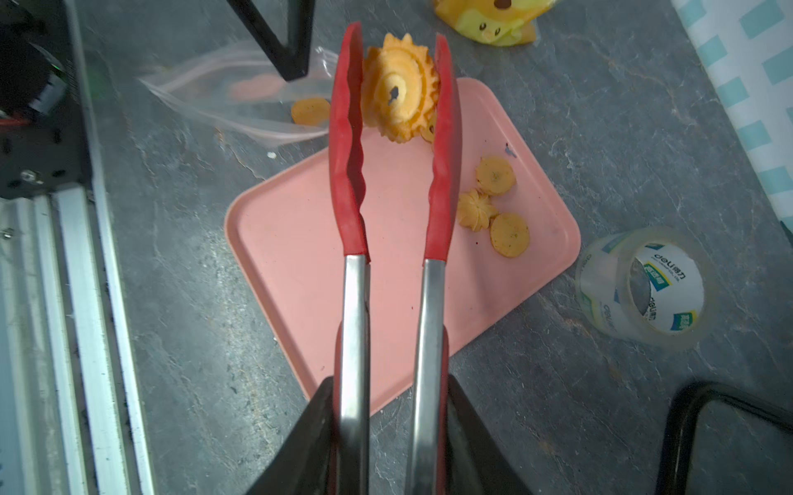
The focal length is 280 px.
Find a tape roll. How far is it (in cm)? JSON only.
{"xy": [675, 320], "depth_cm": 26.2}
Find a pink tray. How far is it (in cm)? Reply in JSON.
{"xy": [282, 234], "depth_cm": 26.6}
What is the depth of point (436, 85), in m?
0.112
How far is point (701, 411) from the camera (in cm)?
26.8
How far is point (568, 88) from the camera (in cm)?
33.3
